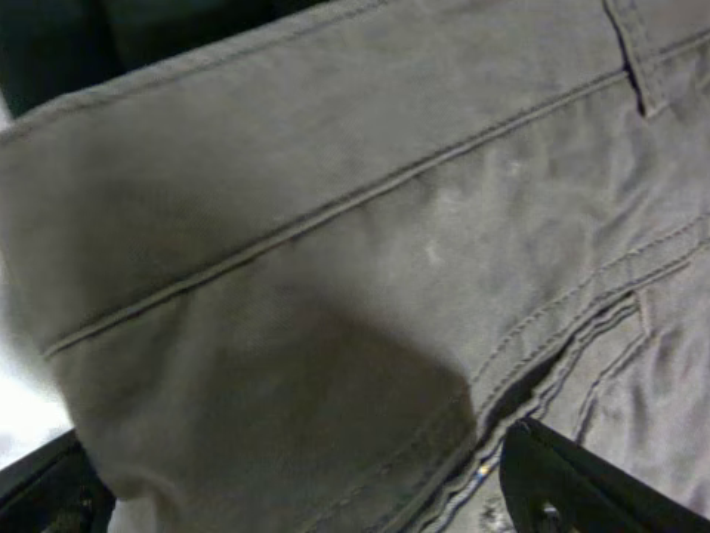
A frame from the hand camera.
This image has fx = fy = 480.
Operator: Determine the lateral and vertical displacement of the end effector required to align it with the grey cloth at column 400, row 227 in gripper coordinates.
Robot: 1.8 cm to the right; 3.8 cm up
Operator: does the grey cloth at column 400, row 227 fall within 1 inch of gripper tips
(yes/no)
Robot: no
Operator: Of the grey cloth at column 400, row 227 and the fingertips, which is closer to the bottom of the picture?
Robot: the fingertips
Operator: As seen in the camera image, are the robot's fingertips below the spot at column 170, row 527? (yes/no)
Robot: no
